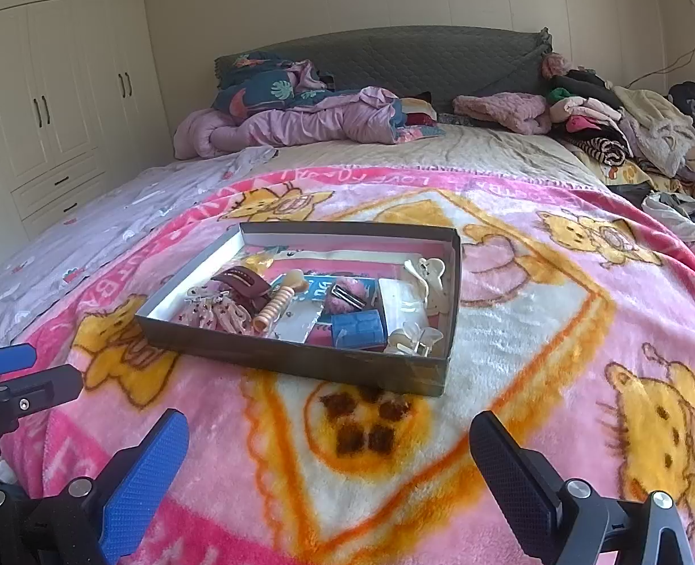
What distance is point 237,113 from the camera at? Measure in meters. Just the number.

1.43

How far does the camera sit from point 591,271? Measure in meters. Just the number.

0.37

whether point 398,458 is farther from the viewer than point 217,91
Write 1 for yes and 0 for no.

0

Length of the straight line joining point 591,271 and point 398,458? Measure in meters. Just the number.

0.35

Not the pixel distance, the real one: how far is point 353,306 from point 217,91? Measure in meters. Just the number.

2.69

